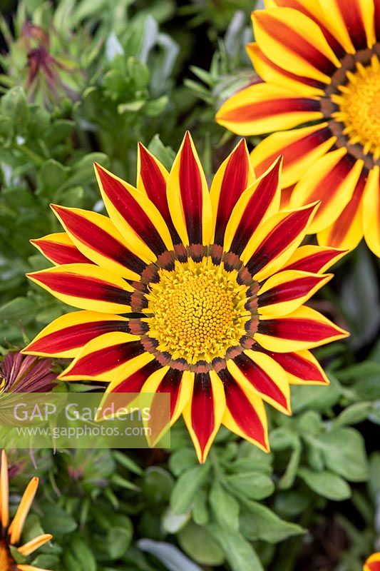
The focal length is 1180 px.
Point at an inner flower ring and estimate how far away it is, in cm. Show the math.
Position in the image: (197, 308)
Opposite edges: (147, 350), (246, 268)
Apparent size = sqrt((246 - 147)^2 + (350 - 268)^2) = 129 px
Actual size ≈ 3.1 cm
Depth = focal length * actual size / apparent size = 1180 * 3.1 / 129 = 28.4 cm
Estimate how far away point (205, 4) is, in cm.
39.2
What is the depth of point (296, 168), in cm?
29.2
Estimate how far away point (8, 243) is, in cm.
33.6
